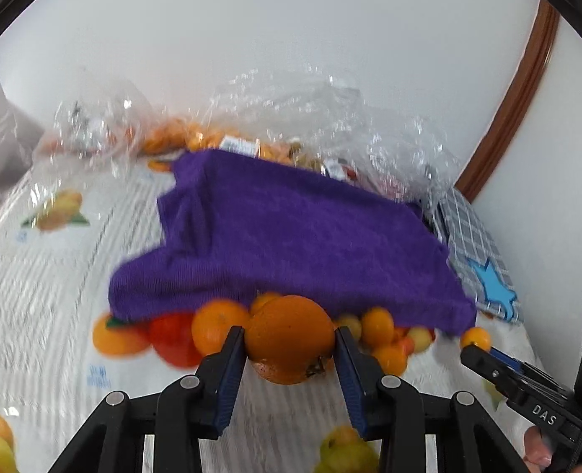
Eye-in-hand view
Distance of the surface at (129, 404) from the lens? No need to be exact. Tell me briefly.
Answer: Depth: 2 inches.
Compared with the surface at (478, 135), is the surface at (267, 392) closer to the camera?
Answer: yep
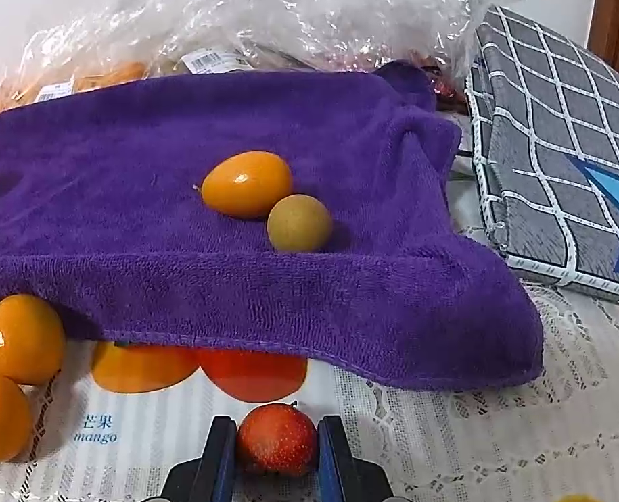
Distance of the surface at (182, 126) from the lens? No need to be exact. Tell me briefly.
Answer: Depth: 11 inches.
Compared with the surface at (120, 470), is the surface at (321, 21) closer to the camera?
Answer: nope
